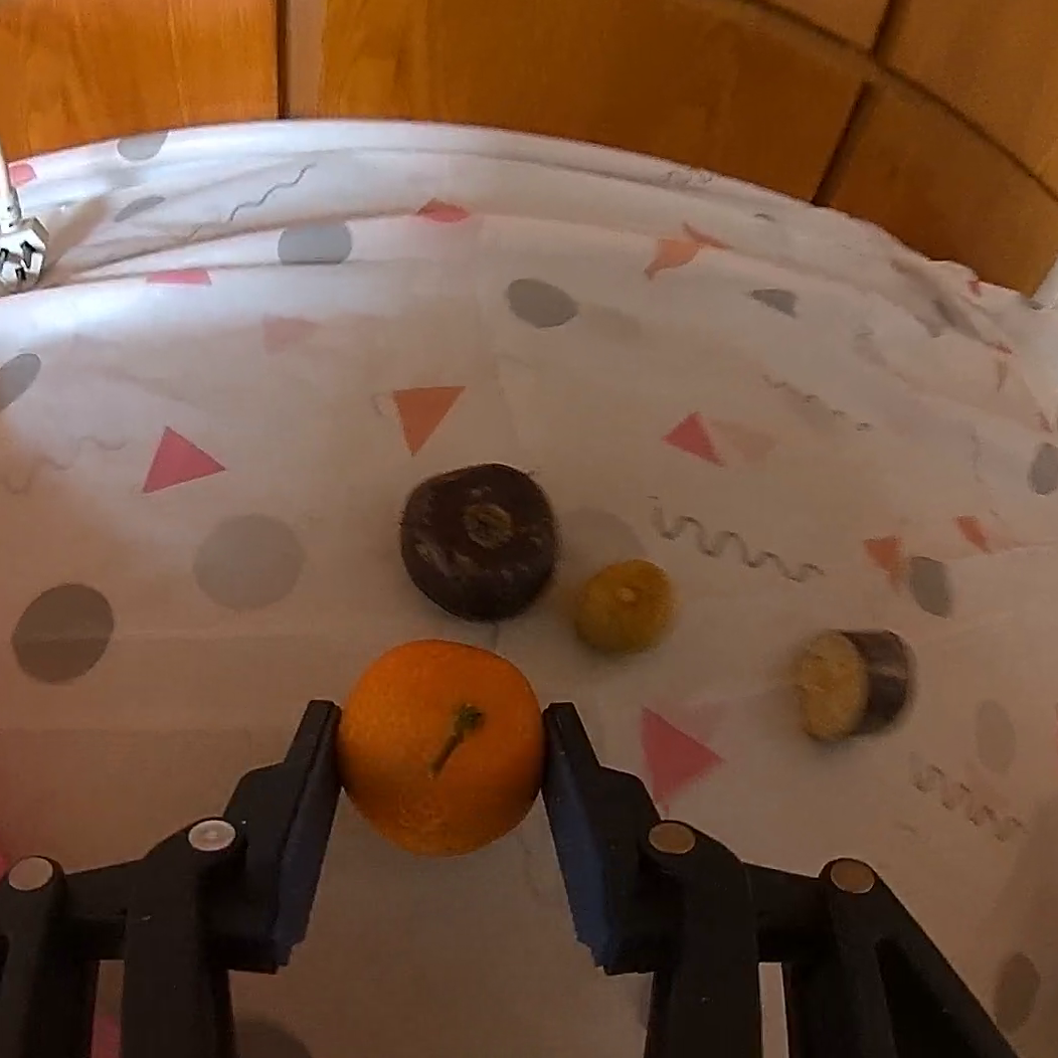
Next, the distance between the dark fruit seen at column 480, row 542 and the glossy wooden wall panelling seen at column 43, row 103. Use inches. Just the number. 14.7
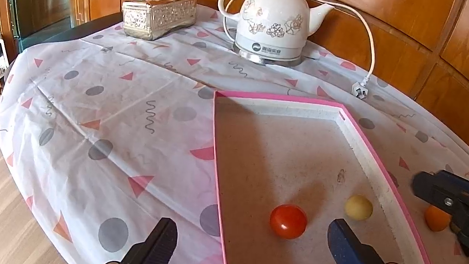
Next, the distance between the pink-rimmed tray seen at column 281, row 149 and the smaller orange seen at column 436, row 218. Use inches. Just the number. 8.8
